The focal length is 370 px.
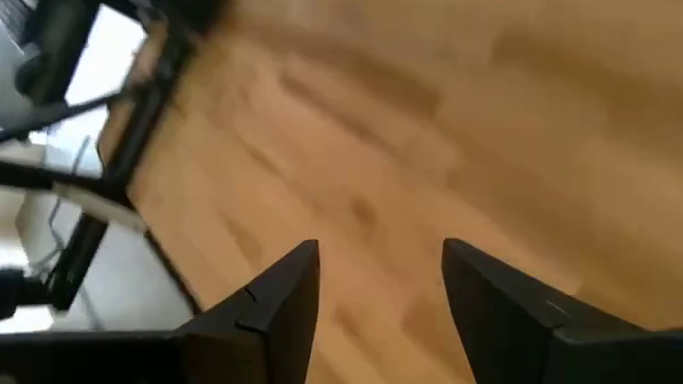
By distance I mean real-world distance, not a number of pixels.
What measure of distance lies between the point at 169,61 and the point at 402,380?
620 mm

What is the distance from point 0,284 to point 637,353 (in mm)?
873

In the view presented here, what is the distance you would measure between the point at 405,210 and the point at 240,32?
402 mm

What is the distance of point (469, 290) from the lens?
8.7 centimetres

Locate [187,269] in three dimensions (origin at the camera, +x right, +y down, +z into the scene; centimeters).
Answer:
(-23.0, 11.5, 56.0)

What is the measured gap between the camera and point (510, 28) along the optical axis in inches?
13.65

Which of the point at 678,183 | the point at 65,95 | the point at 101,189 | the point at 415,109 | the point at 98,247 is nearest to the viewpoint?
the point at 678,183

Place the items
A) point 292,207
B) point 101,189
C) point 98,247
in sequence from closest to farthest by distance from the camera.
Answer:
point 292,207 → point 101,189 → point 98,247

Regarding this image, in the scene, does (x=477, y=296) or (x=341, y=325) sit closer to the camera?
(x=477, y=296)

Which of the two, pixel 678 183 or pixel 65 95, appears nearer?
pixel 678 183

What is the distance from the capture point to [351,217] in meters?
0.412

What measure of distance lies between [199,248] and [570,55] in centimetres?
51.3

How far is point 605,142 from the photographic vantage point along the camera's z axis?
290 millimetres

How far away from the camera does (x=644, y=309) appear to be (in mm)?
261

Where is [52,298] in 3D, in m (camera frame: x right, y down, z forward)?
(-0.550, 0.203, 0.715)

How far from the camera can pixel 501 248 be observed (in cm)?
32.1

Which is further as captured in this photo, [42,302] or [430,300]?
[42,302]

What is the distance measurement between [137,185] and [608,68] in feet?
2.315

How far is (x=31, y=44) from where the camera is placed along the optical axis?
2.874 feet

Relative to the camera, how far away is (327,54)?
18.55 inches

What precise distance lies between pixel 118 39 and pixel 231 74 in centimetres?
41.7

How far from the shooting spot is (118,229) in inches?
27.34

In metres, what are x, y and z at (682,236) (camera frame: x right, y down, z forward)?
(0.243, 0.031, 0.256)
